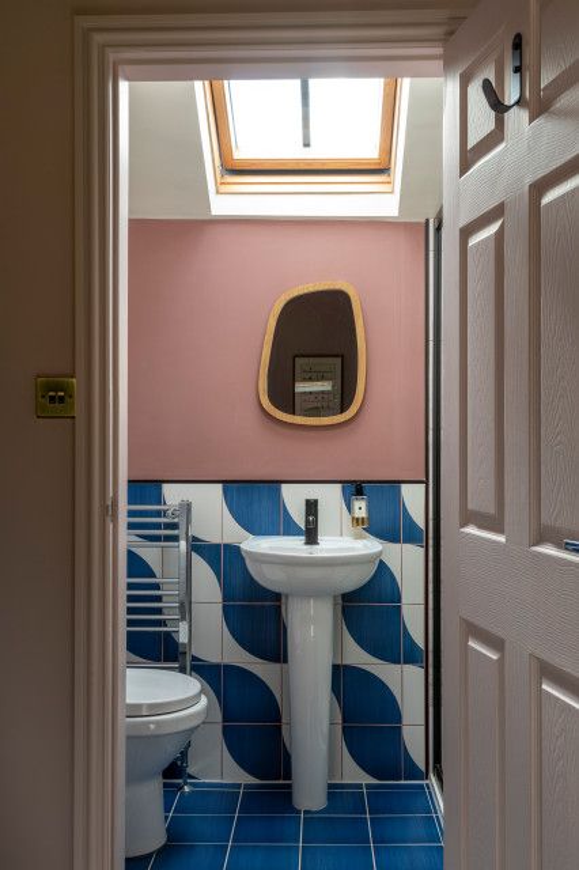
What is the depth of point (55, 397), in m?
1.821
